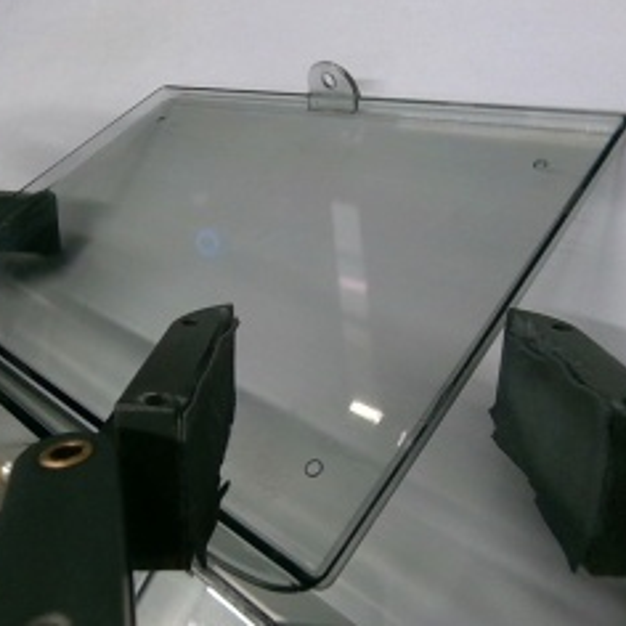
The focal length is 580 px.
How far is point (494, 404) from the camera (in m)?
0.12
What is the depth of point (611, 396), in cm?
6.9
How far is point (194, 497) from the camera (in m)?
0.07
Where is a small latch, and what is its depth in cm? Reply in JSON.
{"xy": [335, 94], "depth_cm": 19.2}
